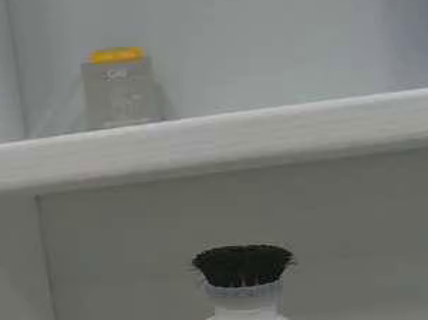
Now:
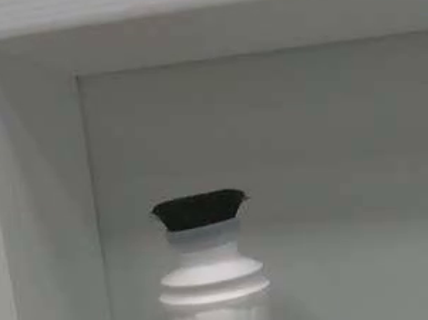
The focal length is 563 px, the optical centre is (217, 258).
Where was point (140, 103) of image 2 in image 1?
[96, 218]
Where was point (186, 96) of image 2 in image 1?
[138, 212]
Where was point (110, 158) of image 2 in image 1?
[68, 268]
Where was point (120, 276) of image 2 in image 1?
out of view
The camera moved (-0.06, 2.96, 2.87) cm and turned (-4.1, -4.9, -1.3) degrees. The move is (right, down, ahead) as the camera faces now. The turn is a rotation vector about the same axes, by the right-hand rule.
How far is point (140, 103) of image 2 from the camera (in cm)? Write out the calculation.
In image 1: (96, 218)
Lens distortion: small
Corrected for the turn = (96, 218) rotated by (4.1, 4.9, 1.3) degrees = (146, 176)
Parallax in y = 176 - 103 = 73 px
Pixels from centre = 176 - 258 = -82 px
Depth = (focal length * move down - pixels from centre * move ahead) / parallax = (563 * 2.96 - (-82) * 2.87) / 73 = (1666.48 - (-235.34)) / 73 = 1901.82 / 73 = 26.1 cm
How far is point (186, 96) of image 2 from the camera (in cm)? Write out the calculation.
In image 1: (138, 212)
Lens distortion: small
Corrected for the turn = (138, 212) rotated by (4.1, 4.9, 1.3) degrees = (188, 170)
Parallax in y = 170 - 96 = 74 px
Pixels from centre = 170 - 258 = -88 px
Depth = (focal length * move down - pixels from centre * move ahead) / parallax = (563 * 2.96 - (-88) * 2.87) / 74 = (1666.48 - (-252.56)) / 74 = 1919.04 / 74 = 25.9 cm
